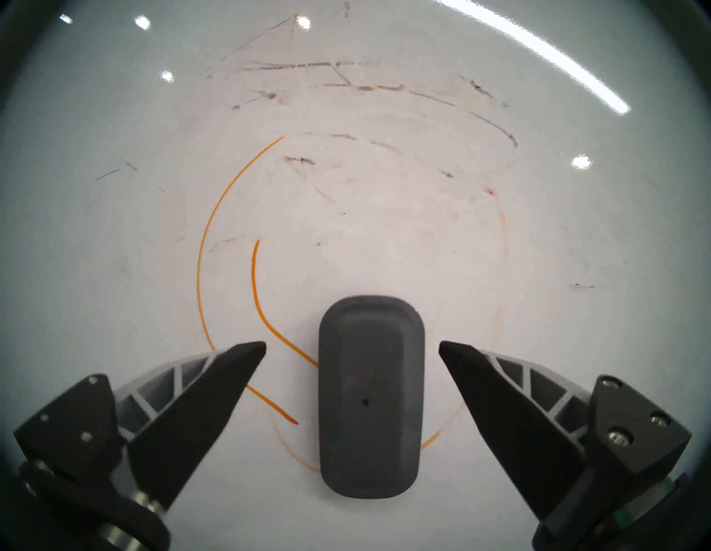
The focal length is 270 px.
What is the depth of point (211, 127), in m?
0.171
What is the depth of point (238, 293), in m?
0.173
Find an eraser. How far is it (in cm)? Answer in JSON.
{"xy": [371, 396], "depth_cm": 14.5}
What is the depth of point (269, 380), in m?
0.173
